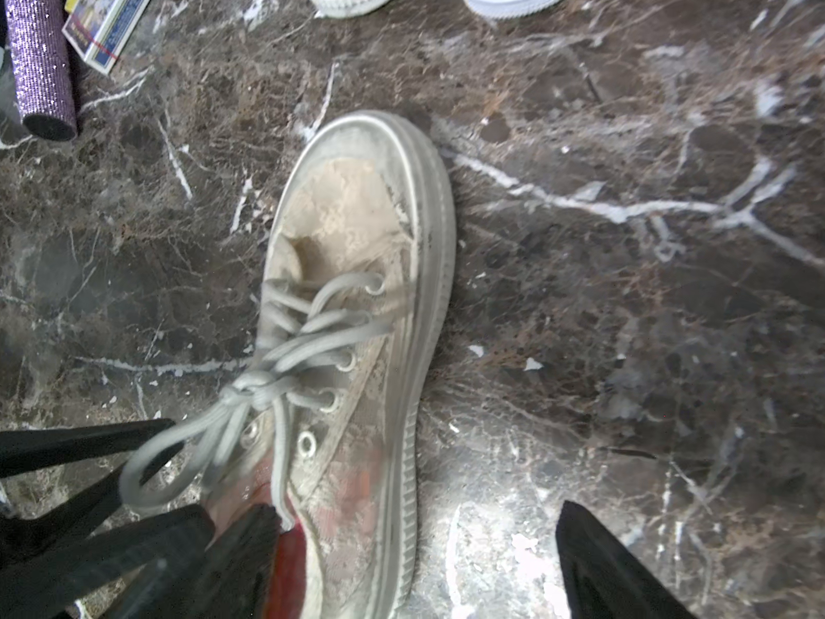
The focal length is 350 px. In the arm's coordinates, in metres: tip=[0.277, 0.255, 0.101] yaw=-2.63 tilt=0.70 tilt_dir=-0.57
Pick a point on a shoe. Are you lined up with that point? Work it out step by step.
Shoe: at (359, 263)
Spot straight below the gripper: (481, 450)
Gap right in the image: about -0.043 m
Gap up in the image: about 0.081 m
Image right, in the arm's axes = (cos(yaw), sin(yaw)) = (cos(-2.63), sin(-2.63)) = (-0.872, -0.490)
Image up, in the arm's axes = (-sin(yaw), cos(yaw)) = (0.490, -0.872)
Move = gap right * image right + gap up * image up = -0.043 * (-0.872, -0.490) + 0.081 * (0.490, -0.872) = (0.077, -0.050) m
Target = tip + move = (0.277, 0.255) + (0.077, -0.050) = (0.354, 0.205) m
Length of the move = sqrt(0.077^2 + (-0.050)^2) = 0.092 m
Lined up (within 0.02 m)? 0.092 >= 0.02, so no
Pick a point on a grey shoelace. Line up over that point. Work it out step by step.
Grey shoelace: at (317, 340)
Spot straight below the gripper: (481, 450)
Gap right in the image: about -0.043 m
Gap up in the image: about 0.047 m
Image right, in the arm's axes = (cos(yaw), sin(yaw)) = (cos(-2.63), sin(-2.63)) = (-0.872, -0.490)
Image up, in the arm's axes = (-sin(yaw), cos(yaw)) = (0.490, -0.872)
Move = gap right * image right + gap up * image up = -0.043 * (-0.872, -0.490) + 0.047 * (0.490, -0.872) = (0.061, -0.020) m
Target = tip + move = (0.277, 0.255) + (0.061, -0.020) = (0.338, 0.235) m
Length of the move = sqrt(0.061^2 + (-0.020)^2) = 0.064 m
Already lined up (within 0.02 m)? 0.064 >= 0.02, so no
